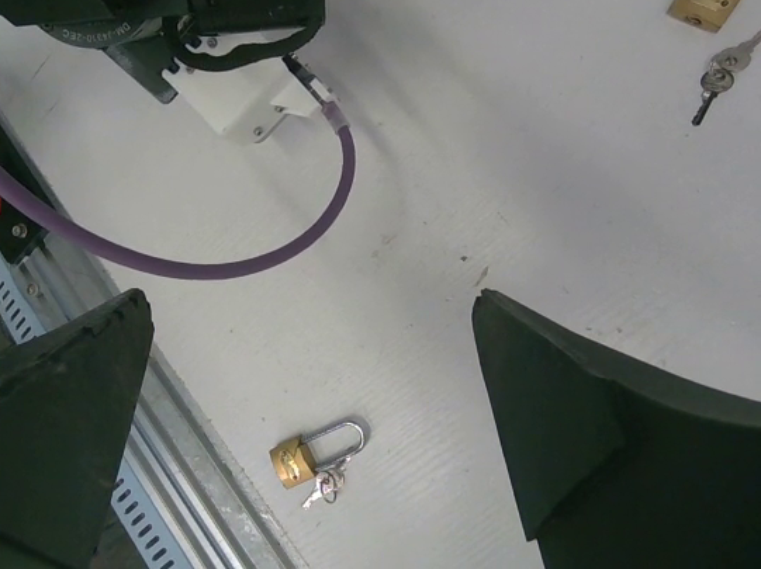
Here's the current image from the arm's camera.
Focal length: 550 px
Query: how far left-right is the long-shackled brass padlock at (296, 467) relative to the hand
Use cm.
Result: Left by 1.5 centimetres
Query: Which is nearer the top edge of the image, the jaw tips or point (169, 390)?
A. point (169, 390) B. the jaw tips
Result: B
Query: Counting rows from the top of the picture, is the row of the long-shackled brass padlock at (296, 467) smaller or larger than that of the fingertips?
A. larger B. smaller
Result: A
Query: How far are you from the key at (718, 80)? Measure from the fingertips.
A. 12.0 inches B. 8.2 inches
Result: A
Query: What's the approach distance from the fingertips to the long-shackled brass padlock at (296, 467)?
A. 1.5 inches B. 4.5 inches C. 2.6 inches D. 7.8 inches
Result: A
